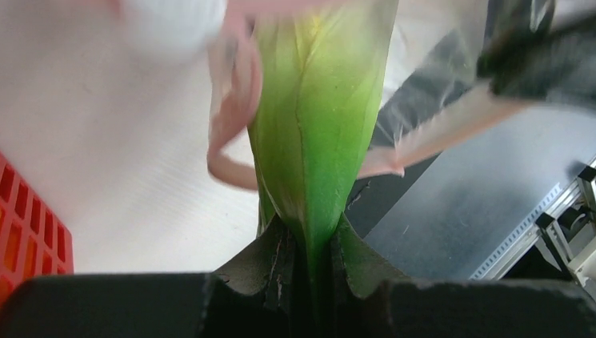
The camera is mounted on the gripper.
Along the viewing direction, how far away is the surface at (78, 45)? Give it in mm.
251 millimeters

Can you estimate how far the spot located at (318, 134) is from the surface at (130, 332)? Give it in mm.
80 millimeters

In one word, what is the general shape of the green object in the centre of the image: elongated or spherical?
Elongated

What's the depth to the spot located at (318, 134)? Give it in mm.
104 millimeters

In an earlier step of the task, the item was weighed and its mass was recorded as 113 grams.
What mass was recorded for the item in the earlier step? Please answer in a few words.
113 grams

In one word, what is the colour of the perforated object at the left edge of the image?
Red

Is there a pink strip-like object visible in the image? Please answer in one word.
Yes

